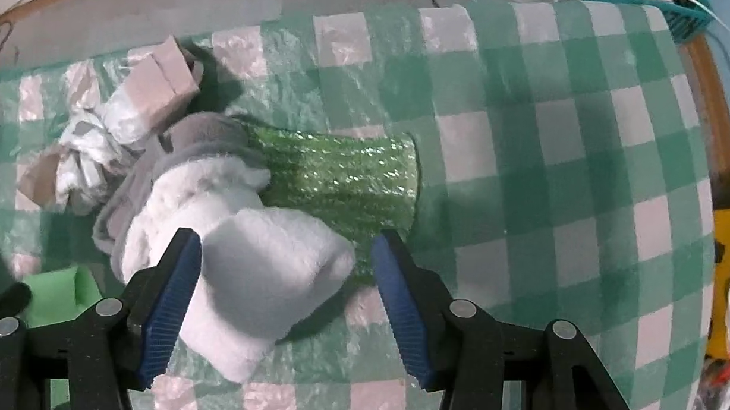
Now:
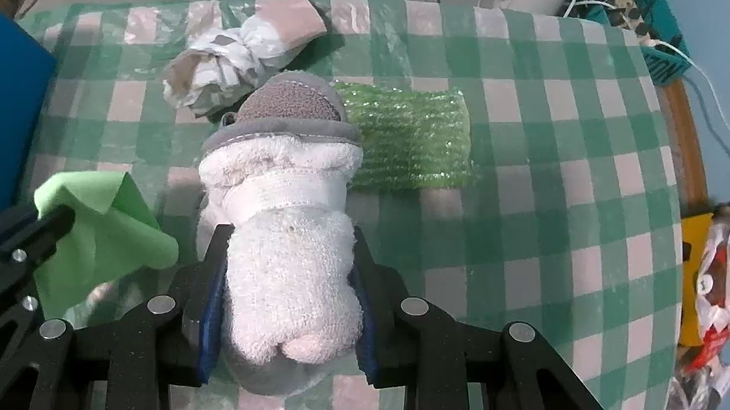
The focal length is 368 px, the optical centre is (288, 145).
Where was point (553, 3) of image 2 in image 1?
out of view
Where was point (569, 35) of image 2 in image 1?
[571, 28]
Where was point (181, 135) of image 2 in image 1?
[74, 224]
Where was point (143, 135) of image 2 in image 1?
[45, 226]
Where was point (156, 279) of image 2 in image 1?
hidden
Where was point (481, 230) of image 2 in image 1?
hidden
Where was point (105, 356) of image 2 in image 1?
on the gripper
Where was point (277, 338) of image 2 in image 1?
moved
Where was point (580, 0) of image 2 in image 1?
out of view
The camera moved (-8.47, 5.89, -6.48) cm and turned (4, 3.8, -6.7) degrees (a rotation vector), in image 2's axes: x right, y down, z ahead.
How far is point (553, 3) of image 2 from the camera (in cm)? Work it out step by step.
In image 1: out of view, so can't triangulate
Depth ≈ 56.6 cm
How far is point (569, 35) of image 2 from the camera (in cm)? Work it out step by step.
In image 1: (571, 28)
Lens distortion: too large to triangulate
Depth ≈ 24.7 cm
